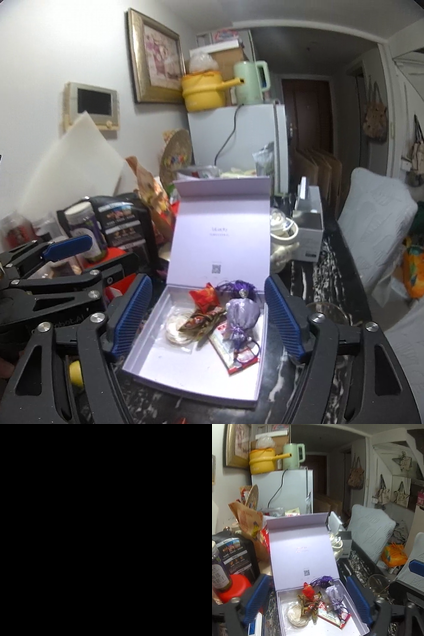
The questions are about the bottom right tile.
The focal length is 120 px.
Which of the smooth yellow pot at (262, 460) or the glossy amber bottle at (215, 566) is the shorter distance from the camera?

the glossy amber bottle

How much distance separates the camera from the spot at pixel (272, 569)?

roughly 37.1 centimeters

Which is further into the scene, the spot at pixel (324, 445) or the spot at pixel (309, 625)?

the spot at pixel (324, 445)

